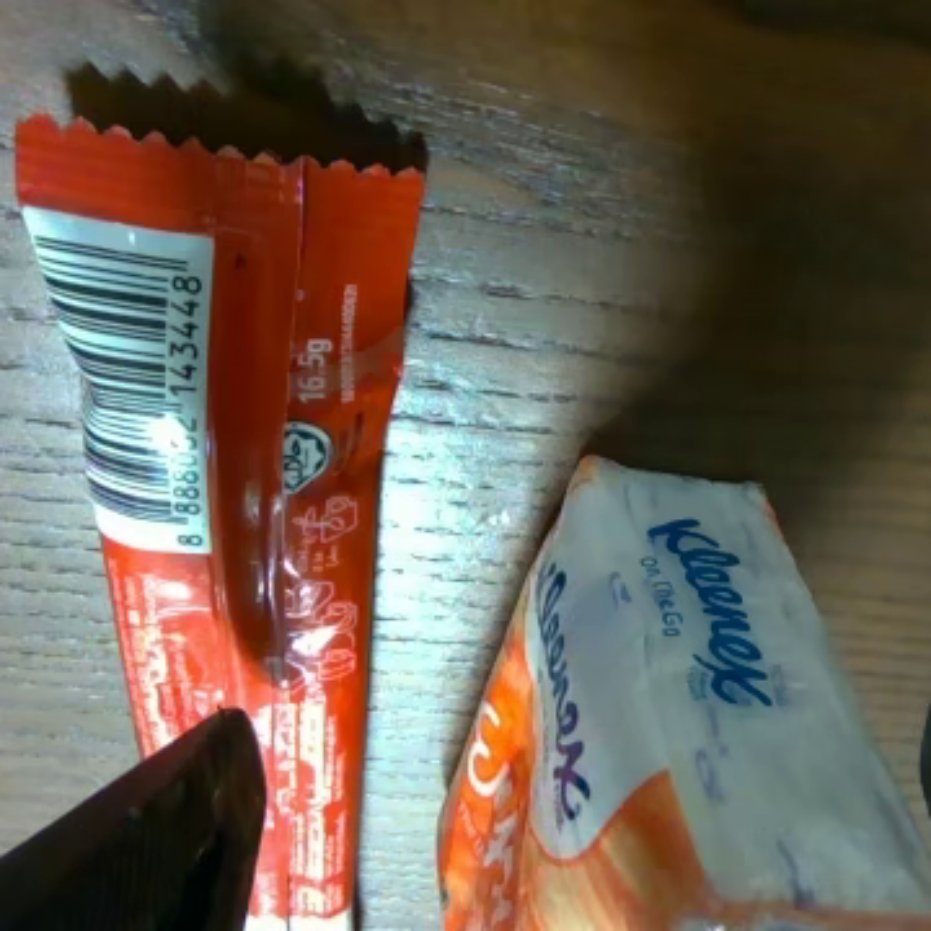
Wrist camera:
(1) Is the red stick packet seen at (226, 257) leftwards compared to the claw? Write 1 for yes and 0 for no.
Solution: 1
